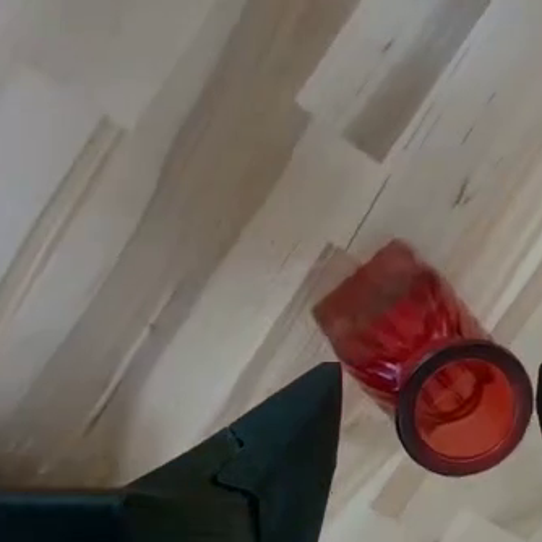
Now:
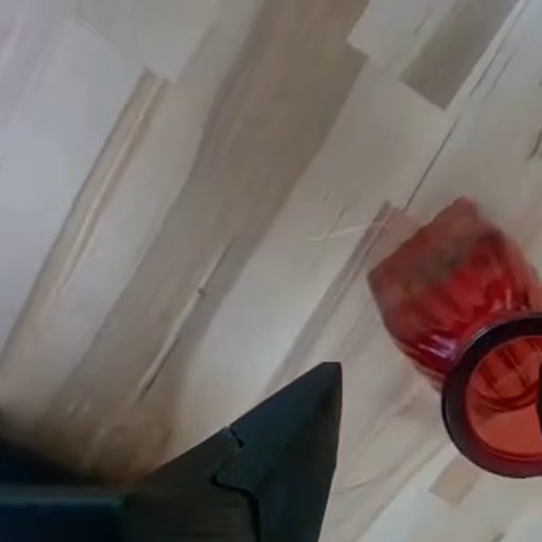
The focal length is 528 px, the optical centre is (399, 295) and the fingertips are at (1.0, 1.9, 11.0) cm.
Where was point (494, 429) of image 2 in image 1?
[438, 438]
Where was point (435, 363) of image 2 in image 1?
[382, 384]
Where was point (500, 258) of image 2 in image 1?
[435, 293]
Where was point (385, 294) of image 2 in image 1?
[333, 325]
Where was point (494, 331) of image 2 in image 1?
[437, 356]
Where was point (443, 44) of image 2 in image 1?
[380, 106]
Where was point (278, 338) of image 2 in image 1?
[226, 369]
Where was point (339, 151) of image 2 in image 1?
[287, 198]
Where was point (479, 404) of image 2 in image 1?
[422, 418]
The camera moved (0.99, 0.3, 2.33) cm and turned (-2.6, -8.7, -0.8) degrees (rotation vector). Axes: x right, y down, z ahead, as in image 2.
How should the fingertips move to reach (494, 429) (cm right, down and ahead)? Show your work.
Match in image 1: (438, 438)
Lens distortion: small
Without the rotation = (438, 438) rotated by (2.6, 8.7, 0.8) degrees = (517, 417)
Shift in x = 517 - 494 = 23 px
Pixels from centre = 517 - 399 = 118 px
Depth = (focal length * move right - pixels from centre * move ahead) / shift = (528 * 0.99 - 118 * 2.33) / 23 = (522.72 - 274.94) / 23 = 247.78 / 23 = 10.8 cm
Right of the camera = (x - centre x) * depth / focal length = (494 - 399) * 10.8 / 528 = 1.9 cm
Down from the camera = (y - centre y) * depth / focal length = (429 - 295) * 10.8 / 528 = 2.7 cm
From the fingertips = (right, down, depth) - fingertips = (1.9, 2.7, 10.8) - (1.0, 1.9, 11.0) = (0.9, 0.8, -0.2) cm
Between the fingers? yes
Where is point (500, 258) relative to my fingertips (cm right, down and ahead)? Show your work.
Match in image 1: (435, 293)
Lens distortion: small
Without the rotation = (435, 293) rotated by (2.6, 8.7, 0.8) degrees = (517, 270)
Shift in x = 517 - 500 = 17 px
Pixels from centre = 517 - 399 = 118 px
Depth = (focal length * move right - pixels from centre * move ahead) / shift = (528 * 0.99 - 118 * 2.33) / 17 = (522.72 - 274.94) / 17 = 247.78 / 17 = 14.6 cm
Right of the camera = (x - centre x) * depth / focal length = (500 - 399) * 14.6 / 528 = 2.8 cm
Down from the camera = (y - centre y) * depth / focal length = (258 - 295) * 14.6 / 528 = -1.0 cm
From the fingertips = (right, down, depth) - fingertips = (2.8, -1.0, 14.6) - (1.0, 1.9, 11.0) = (1.8, -2.9, 3.6) cm
Between the fingers? no
